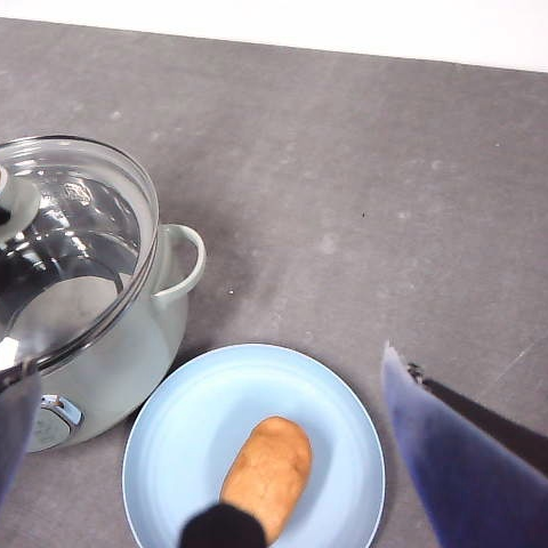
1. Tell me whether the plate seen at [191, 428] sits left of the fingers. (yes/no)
yes
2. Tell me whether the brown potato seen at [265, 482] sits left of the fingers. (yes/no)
no
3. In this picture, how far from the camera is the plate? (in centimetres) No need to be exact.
about 44 cm
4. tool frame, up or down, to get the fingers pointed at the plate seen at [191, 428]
down
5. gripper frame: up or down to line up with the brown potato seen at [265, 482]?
down
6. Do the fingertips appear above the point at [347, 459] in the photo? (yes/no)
yes
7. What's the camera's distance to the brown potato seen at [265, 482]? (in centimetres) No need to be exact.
about 35 cm
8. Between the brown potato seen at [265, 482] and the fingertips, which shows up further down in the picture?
the brown potato seen at [265, 482]
